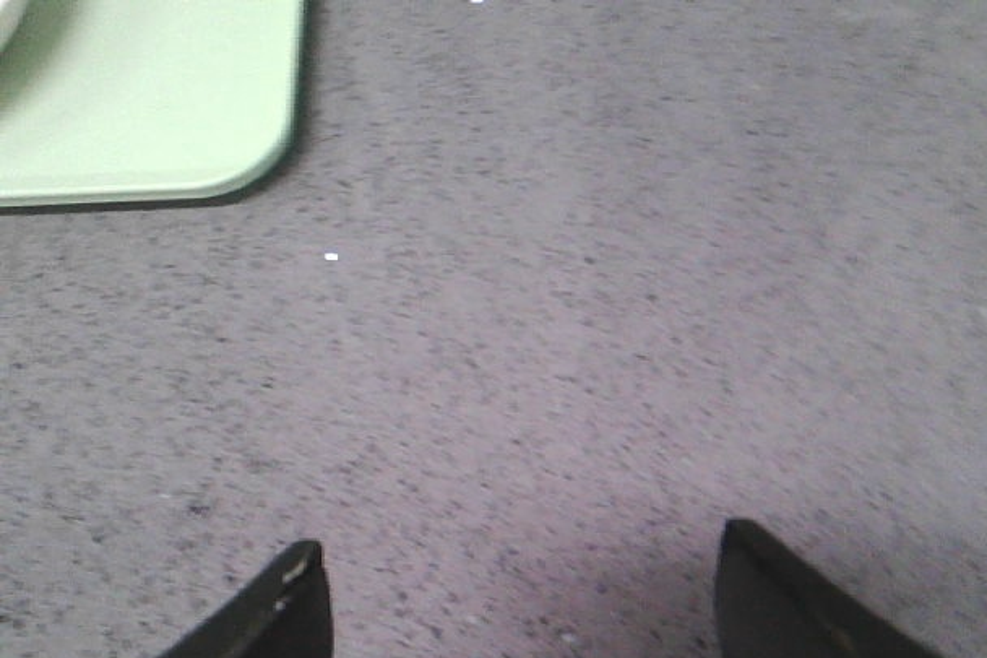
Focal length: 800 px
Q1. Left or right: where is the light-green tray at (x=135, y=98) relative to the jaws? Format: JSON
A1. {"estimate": "left"}

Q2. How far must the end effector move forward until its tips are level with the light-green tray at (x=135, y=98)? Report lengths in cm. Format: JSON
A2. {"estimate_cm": 24.8}

